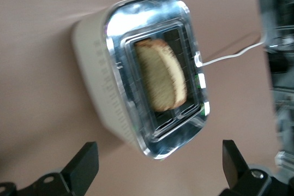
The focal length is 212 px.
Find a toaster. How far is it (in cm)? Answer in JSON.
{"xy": [108, 93], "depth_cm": 32.8}
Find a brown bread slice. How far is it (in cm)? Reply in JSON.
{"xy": [162, 75], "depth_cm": 29.3}
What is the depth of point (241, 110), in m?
0.772
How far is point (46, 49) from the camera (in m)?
0.376
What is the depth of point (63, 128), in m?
0.401
